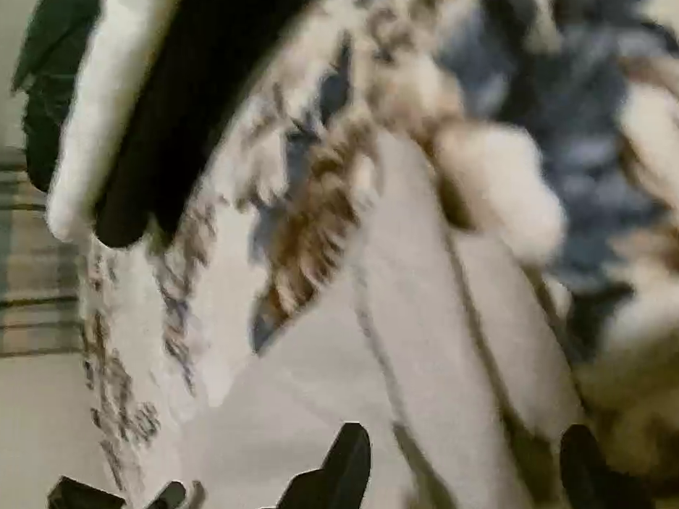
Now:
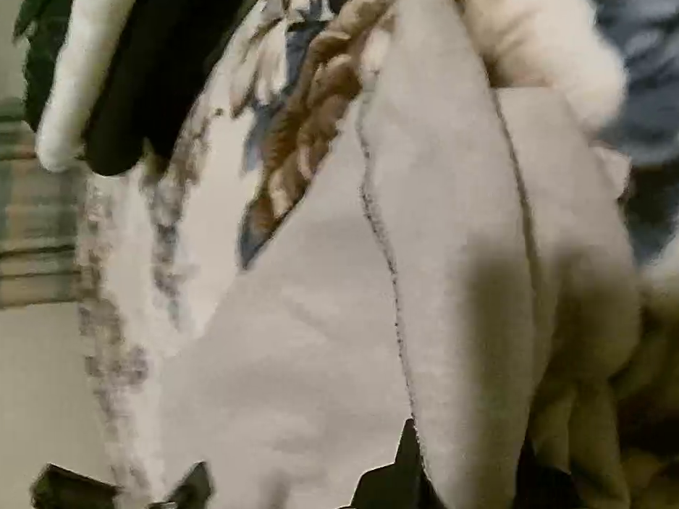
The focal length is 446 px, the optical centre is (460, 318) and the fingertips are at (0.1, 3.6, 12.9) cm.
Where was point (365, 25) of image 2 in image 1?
[353, 147]
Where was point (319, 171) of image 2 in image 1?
[324, 285]
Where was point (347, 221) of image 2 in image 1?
[345, 324]
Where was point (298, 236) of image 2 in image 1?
[304, 331]
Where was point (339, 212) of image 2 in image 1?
[338, 316]
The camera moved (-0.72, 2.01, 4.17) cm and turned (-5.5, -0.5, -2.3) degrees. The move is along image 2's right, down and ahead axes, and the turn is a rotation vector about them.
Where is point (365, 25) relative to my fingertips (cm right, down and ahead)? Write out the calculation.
Same point in image 1: (353, 147)
Lens distortion: too large to triangulate
Depth: about 16.6 cm
Right of the camera: about -4.3 cm
Down from the camera: about -13.2 cm
From the fingertips = (right, down, depth) - fingertips = (-4.3, -13.2, 16.6) - (0.1, 3.6, 12.9) = (-4.4, -16.8, 3.7) cm
Between the fingers? no
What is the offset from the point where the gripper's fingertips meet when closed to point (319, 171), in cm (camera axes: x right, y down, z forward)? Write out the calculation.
Same point in image 1: (324, 285)
Lens distortion: too large to triangulate
Depth: about 18.5 cm
Right of the camera: about -6.3 cm
Down from the camera: about -6.6 cm
From the fingertips = (right, down, depth) - fingertips = (-6.3, -6.6, 18.5) - (0.1, 3.6, 12.9) = (-6.4, -10.2, 5.6) cm
Between the fingers? no
